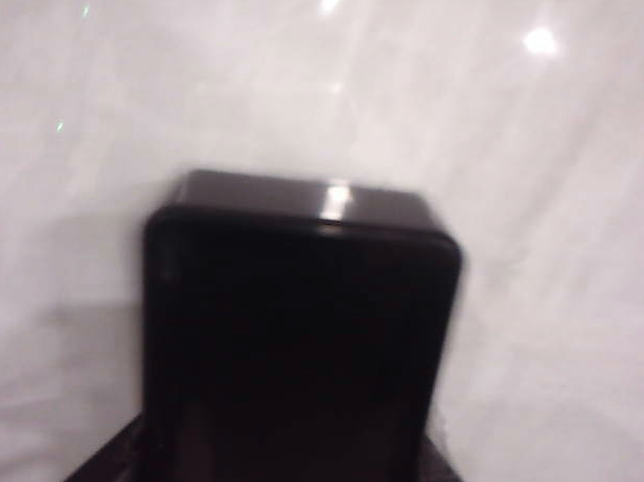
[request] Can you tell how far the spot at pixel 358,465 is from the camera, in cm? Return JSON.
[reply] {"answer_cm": 10.7}
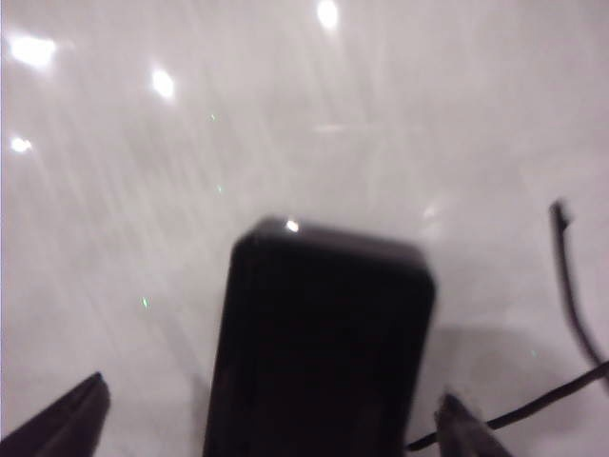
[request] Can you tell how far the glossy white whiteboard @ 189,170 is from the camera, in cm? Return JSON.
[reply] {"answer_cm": 13.5}
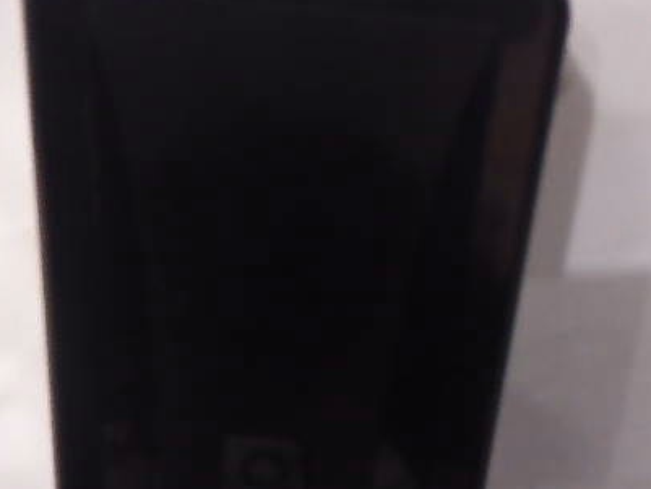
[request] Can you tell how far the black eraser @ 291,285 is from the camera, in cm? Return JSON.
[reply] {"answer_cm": 8.5}
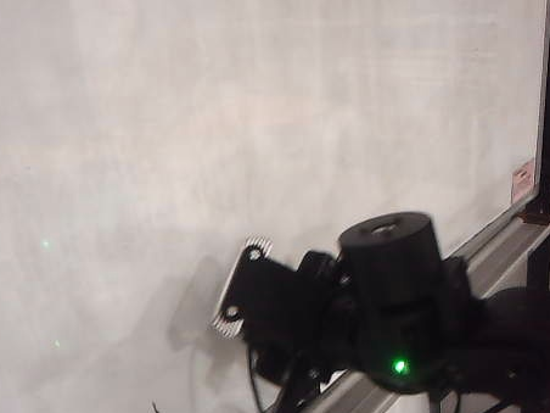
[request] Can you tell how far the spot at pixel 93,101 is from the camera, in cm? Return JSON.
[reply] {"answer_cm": 34.4}
